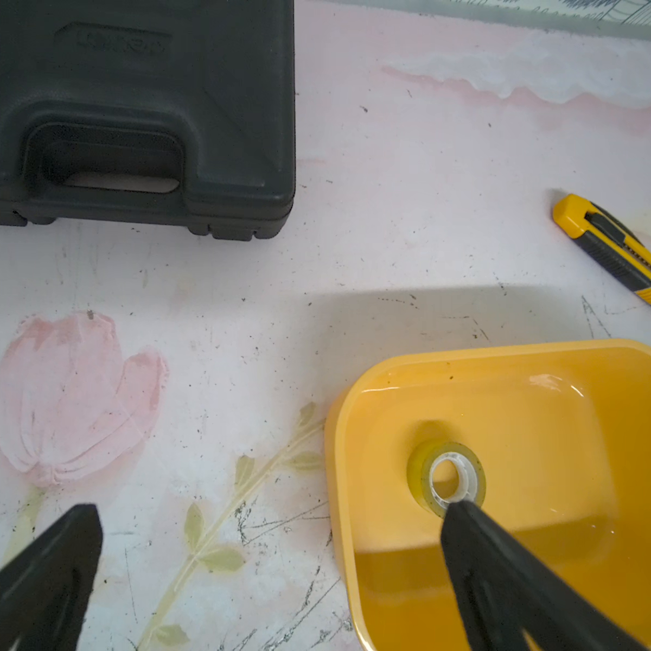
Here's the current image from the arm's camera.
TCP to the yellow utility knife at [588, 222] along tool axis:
24.6cm
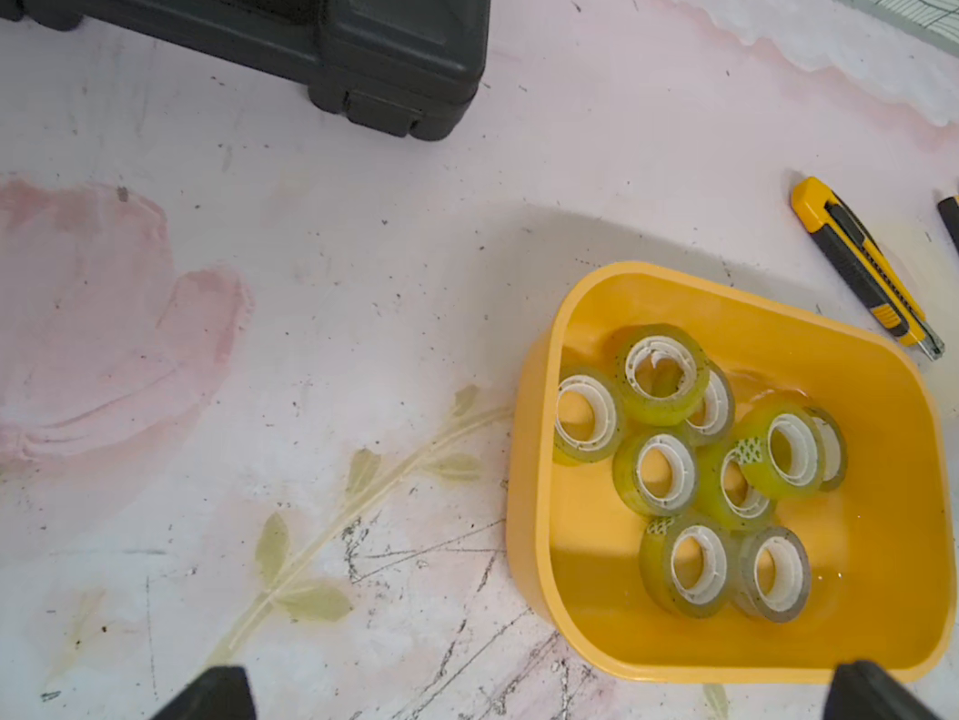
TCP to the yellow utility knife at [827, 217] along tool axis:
34.8cm
